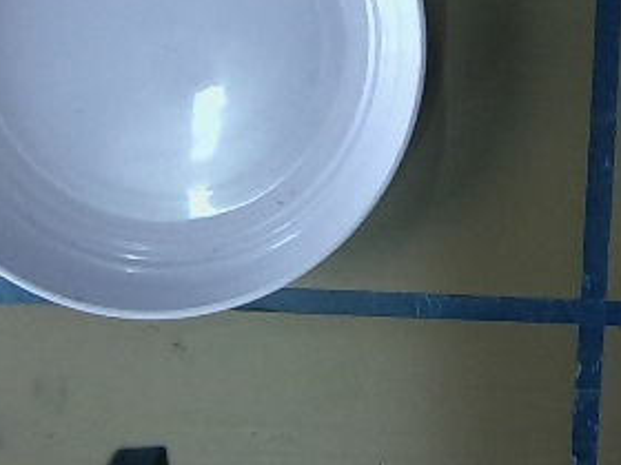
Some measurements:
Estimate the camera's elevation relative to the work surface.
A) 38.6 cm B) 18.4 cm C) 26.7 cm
A
